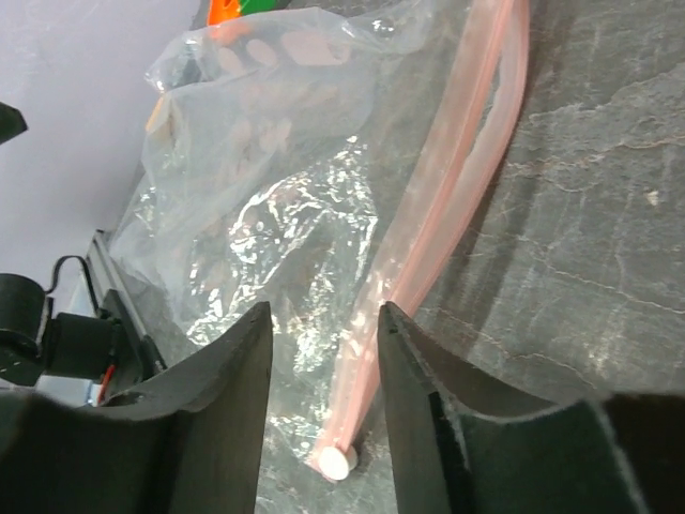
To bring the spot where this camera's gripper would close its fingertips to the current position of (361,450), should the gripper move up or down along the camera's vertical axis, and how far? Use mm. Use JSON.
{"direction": "down", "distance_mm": 70}

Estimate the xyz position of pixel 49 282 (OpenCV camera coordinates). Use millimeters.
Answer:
(-457, 39, 705)

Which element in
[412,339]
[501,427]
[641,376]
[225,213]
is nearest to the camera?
[501,427]

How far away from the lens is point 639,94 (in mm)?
162

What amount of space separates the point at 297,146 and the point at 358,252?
112 mm

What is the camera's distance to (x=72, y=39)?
0.620 meters

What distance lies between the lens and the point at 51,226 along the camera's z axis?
682 mm

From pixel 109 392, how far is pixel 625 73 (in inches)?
18.59

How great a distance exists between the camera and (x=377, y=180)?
261 mm

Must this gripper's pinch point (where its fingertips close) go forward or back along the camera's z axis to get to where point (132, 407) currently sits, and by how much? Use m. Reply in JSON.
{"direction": "back", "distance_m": 0.086}

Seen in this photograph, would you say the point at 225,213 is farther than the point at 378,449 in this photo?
Yes

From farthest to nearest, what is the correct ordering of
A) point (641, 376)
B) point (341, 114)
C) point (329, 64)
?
point (329, 64) → point (341, 114) → point (641, 376)

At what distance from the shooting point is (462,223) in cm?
19.6

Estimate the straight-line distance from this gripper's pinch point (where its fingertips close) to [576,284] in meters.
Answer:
0.087

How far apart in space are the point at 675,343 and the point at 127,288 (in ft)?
1.705

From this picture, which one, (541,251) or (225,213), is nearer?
(541,251)

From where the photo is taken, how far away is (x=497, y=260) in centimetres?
18.5

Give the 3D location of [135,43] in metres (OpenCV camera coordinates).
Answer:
(-0.302, -0.312, 0.663)

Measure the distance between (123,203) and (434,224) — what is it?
0.667m

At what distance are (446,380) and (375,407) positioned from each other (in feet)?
0.446

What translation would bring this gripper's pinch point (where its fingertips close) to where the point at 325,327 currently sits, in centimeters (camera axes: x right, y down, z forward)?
(-0.3, 2.1, 10.5)

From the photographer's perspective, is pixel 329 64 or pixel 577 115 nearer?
pixel 577 115

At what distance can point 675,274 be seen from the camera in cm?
14.0

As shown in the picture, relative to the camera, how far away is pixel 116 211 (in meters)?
0.726

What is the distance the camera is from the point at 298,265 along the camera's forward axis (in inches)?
11.40

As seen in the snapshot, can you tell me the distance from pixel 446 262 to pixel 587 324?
2.42 inches

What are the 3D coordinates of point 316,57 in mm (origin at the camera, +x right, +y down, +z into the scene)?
(-20, -146, 338)
